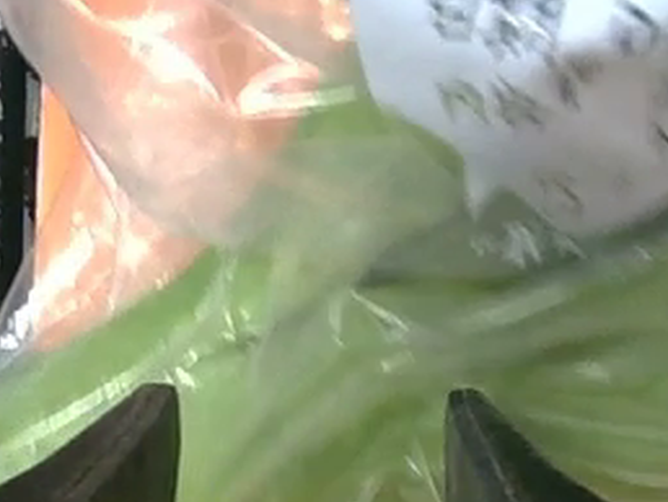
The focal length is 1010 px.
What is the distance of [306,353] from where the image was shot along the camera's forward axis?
0.575ft

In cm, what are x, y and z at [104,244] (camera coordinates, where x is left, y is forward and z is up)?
(5.1, 22.5, 0.1)

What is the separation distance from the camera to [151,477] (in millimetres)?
129

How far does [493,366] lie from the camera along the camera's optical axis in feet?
0.533

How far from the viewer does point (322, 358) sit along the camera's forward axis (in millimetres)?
173

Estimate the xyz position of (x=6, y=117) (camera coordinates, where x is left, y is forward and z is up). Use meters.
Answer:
(0.077, 0.240, 0.031)

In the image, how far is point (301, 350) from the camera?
0.576ft

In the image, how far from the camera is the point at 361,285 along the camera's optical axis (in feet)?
0.555

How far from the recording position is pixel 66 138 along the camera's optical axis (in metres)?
0.233

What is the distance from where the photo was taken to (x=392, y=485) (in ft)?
0.558

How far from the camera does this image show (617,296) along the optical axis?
15.4 centimetres
